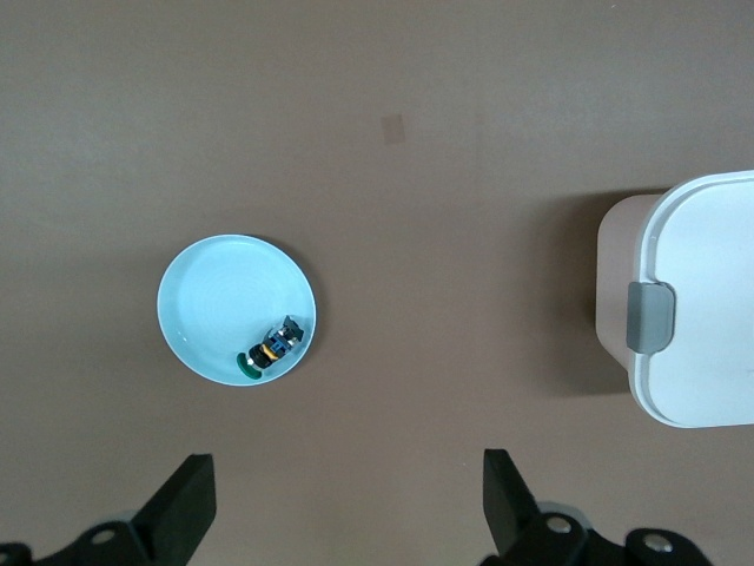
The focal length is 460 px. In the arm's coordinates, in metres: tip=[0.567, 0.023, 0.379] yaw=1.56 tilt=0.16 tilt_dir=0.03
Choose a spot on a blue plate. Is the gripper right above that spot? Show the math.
Blue plate: at (229, 288)
Where the gripper would land: (369, 260)
Gap right in the picture ≈ -0.167 m
Gap up in the picture ≈ -0.030 m
Picture right, in the arm's axes = (cos(yaw), sin(yaw)) = (cos(1.56), sin(1.56)) = (0.011, 1.000)
Picture up, in the arm's axes = (-sin(yaw), cos(yaw)) = (-1.000, 0.011)
Move = gap right × picture right + gap up × picture up = -0.167 × (0.011, 1.000) + (-0.030) × (-1.000, 0.011) = (0.028, -0.167) m
Target = tip + move = (0.567, 0.023) + (0.028, -0.167) = (0.595, -0.144) m
Length of the move = √(0.028² + (-0.167)²) = 0.169 m
Lined up (within 0.02 m)? 0.169 ≥ 0.02, so no
